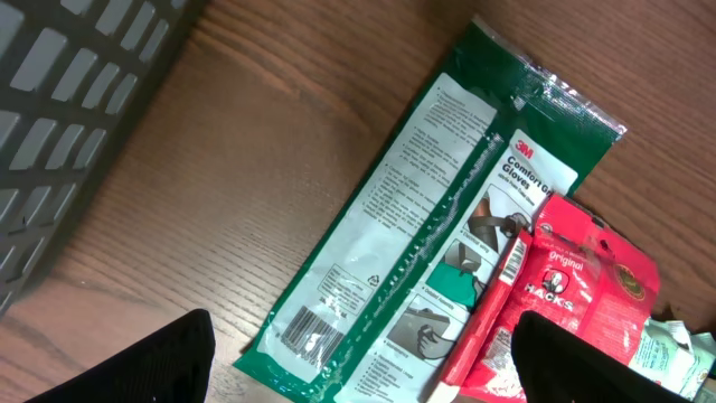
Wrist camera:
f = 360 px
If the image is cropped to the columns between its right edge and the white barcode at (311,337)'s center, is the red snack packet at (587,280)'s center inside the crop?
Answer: yes
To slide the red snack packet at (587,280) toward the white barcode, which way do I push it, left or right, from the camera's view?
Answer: left
